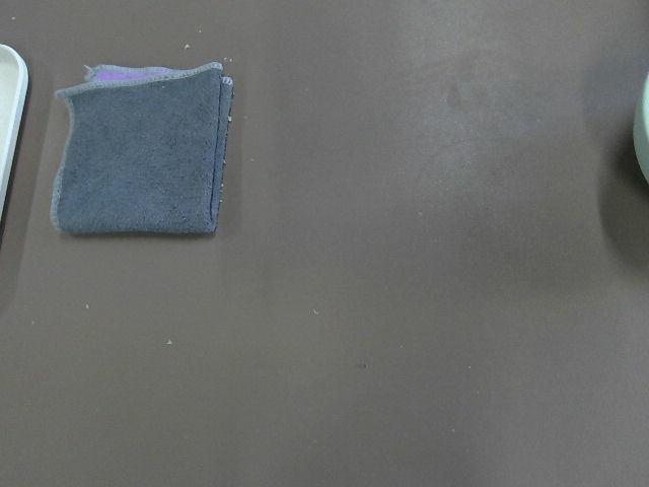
The point at (520,157) has a depth from the camera of 29.9 cm.
Straight-line distance, the point at (152,433) to the point at (397,426): 15.9 cm.
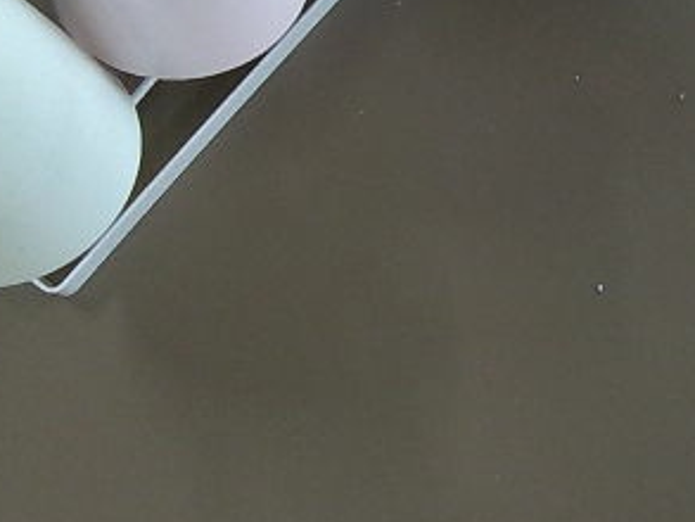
The point at (570,271) has a depth from the camera of 38.7 cm.
Straight-line distance, the point at (570,271) to the point at (544,134): 5.1 cm.
